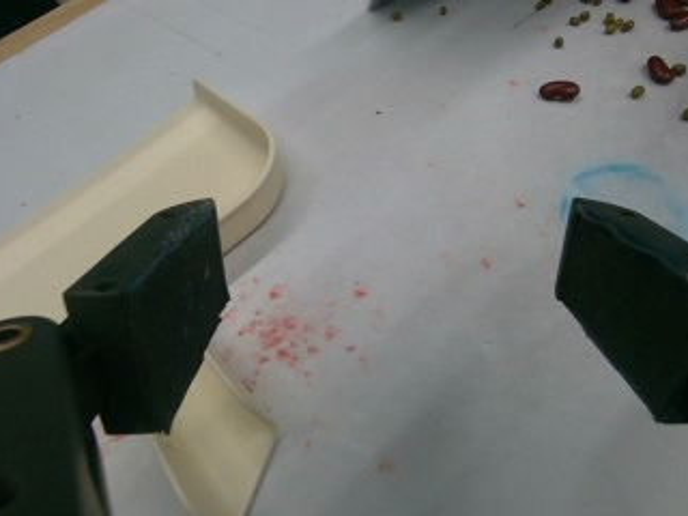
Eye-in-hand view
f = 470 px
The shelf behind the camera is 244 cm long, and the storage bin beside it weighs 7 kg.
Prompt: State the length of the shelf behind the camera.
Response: 244 cm

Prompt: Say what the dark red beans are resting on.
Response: The pale work surface

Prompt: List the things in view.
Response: There are two dark gripper jaws, a cream object with a raised edge, red beans, small green beans, reddish specks and a blue mark on a pale surface.

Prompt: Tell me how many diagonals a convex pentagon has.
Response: A convex pentagon has five diagonals.

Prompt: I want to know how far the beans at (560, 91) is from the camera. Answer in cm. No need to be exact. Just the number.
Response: 20

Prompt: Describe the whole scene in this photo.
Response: Two dark gripper jaws reach over a pale work surface marked with reddish specks and a blue curved line. A cream-coloured object with a raised, curved edge lies on the left. Dark red beans and small green beans are scattered at the upper right.

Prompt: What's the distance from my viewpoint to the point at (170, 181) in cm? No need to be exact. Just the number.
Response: 23

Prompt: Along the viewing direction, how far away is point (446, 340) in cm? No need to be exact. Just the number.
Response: 15

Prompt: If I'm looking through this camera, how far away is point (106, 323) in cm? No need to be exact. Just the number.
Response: 7

